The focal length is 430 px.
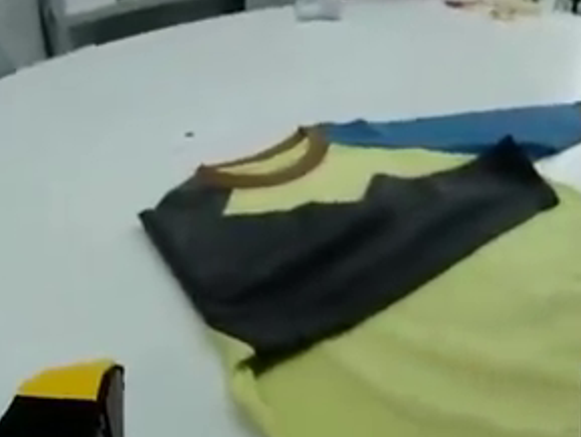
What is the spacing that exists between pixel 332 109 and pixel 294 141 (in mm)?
103

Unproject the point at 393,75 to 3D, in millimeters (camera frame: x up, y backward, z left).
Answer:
(218, -612, -154)

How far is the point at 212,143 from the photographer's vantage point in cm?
44.2

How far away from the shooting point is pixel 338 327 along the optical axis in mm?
242

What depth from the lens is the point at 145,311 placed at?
0.261 metres

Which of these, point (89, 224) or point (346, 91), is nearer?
point (89, 224)

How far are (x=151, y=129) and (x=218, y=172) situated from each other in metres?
0.148

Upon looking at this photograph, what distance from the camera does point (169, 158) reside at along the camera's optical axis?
419 mm

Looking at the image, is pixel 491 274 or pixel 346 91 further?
pixel 346 91

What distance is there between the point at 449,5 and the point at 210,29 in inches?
33.33

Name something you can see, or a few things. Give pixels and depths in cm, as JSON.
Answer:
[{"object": "blue sleeve", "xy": [469, 127], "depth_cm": 45.7}, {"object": "dark grey sleeve", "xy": [340, 234], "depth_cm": 30.1}]

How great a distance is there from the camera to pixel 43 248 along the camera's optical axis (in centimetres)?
31.0

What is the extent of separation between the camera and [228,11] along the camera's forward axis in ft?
8.725

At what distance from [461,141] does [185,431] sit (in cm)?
38.2

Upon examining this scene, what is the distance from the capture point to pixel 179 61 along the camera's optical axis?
0.701 meters

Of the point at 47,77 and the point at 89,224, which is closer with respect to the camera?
the point at 89,224

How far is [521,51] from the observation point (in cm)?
77.7

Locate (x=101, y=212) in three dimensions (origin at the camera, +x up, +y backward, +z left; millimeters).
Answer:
(2, -347, 166)
